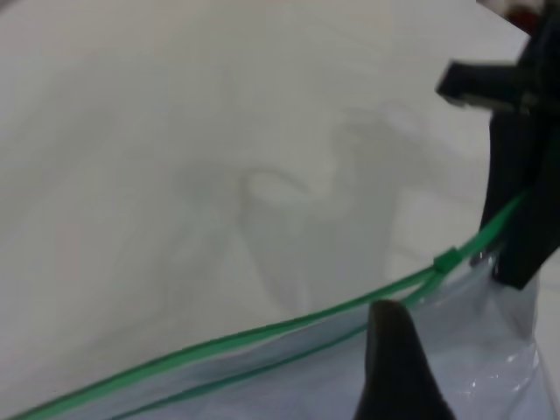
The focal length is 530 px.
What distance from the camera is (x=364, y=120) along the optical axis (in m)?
0.515

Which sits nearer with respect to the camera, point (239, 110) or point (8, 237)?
point (8, 237)

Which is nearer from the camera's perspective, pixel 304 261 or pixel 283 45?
pixel 304 261

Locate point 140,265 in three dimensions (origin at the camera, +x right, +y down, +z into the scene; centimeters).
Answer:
(-9.9, 3.3, 36.5)

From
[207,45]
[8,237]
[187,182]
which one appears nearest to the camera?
[8,237]

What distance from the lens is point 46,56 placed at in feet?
1.409

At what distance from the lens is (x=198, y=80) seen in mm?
470

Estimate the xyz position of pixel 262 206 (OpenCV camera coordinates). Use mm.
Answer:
(-19, -8, 425)

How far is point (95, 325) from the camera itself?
335 millimetres

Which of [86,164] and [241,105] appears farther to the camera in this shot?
[241,105]

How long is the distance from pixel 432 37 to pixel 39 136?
1.448ft

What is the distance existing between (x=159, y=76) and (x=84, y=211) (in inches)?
5.79

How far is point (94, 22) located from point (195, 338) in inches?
11.43

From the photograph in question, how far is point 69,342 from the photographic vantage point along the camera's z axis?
325 millimetres

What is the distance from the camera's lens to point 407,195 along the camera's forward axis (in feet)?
1.583

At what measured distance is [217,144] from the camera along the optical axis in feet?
1.448

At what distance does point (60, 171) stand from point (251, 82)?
0.191 m

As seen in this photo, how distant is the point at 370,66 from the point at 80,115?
29.6 centimetres

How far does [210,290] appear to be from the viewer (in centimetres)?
37.3

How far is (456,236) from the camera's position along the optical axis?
0.476 metres

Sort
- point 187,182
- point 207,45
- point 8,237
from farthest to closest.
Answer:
point 207,45
point 187,182
point 8,237

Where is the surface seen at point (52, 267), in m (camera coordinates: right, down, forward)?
(-0.149, 0.033, 0.345)

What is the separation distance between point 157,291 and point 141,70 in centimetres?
20.1
